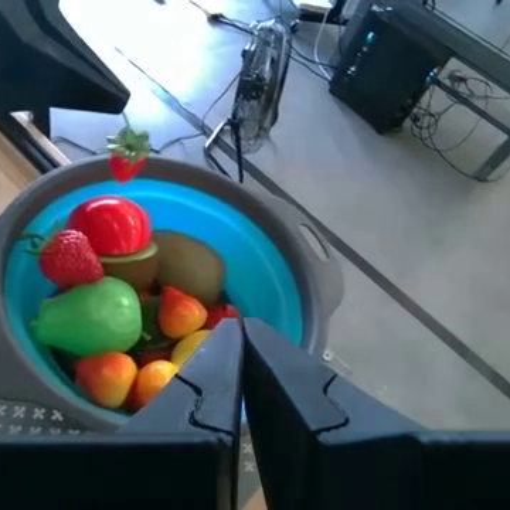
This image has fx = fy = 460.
> I'm curious, is the small strawberry at x=125, y=155 wider than 1 cm?
A. Yes
B. No
A
> To place the green pear at the small strawberry at x=125, y=155, would a person move it down or up in the picture?
A. up
B. down
A
> To get the green pear to the horizontal middle of the wrist-camera image, which way does it need to be moved sideways?
A. left
B. right
B
